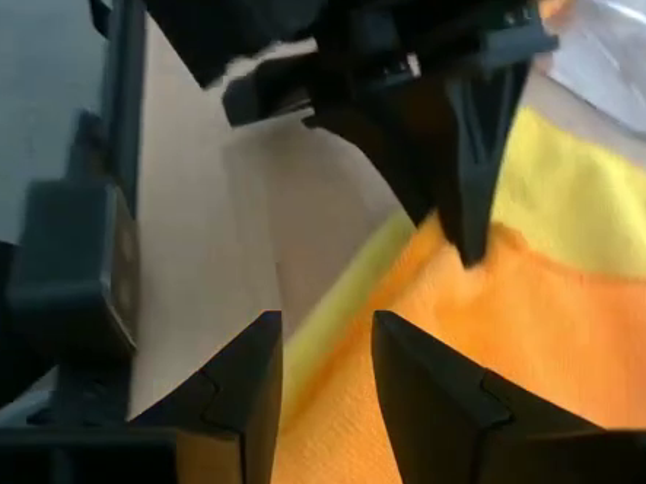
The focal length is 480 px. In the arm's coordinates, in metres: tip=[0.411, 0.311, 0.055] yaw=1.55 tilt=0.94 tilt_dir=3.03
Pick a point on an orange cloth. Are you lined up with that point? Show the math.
Orange cloth: at (632, 349)
Where the gripper would land if lowered vertically: (301, 404)
Offset right in the picture ≈ 0.132 m
Offset up in the picture ≈ 0.025 m
Picture right, in the arm's axes = (cos(yaw), sin(yaw)) = (cos(1.55), sin(1.55)) = (0.021, 1.000)
Picture up, in the arm's axes = (-sin(yaw), cos(yaw)) = (-1.000, 0.021)
Move = offset right · picture right + offset up · picture up = 0.132 · (0.021, 1.000) + 0.025 · (-1.000, 0.021) = (-0.022, 0.133) m
Goal = tip + move = (0.411, 0.311) + (-0.022, 0.133) = (0.389, 0.444) m
Distance to move = √((-0.022)² + 0.133²) = 0.135 m
Lined up (within 0.02 m)? 0.135 ≥ 0.02, so no
